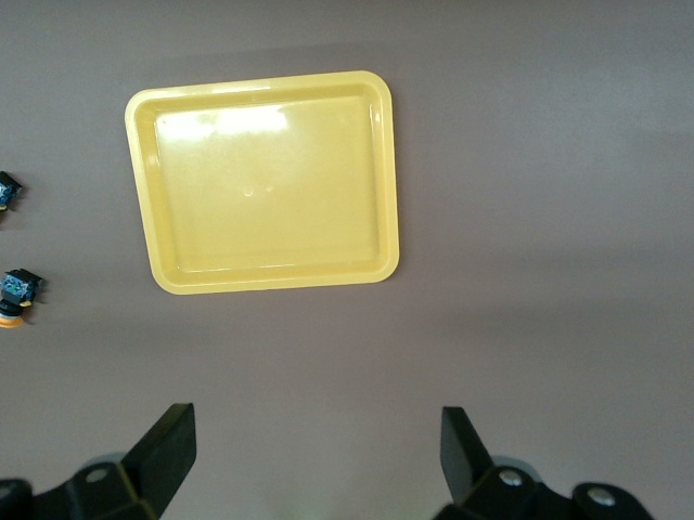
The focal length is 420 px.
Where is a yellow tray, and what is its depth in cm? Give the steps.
Location: (266, 180)
Opposite edges: (138, 196), (395, 174)
Size in the image = √((395 - 138)² + (196 - 174)²) = 258 px
True size ≈ 33.6 cm
Depth = focal length × true size / size in the image = 420 × 33.6 / 258 = 54.7 cm
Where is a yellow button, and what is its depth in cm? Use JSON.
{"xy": [16, 296], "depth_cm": 58.0}
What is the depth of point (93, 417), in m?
0.650
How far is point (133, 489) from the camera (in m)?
0.108
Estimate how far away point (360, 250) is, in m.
0.580
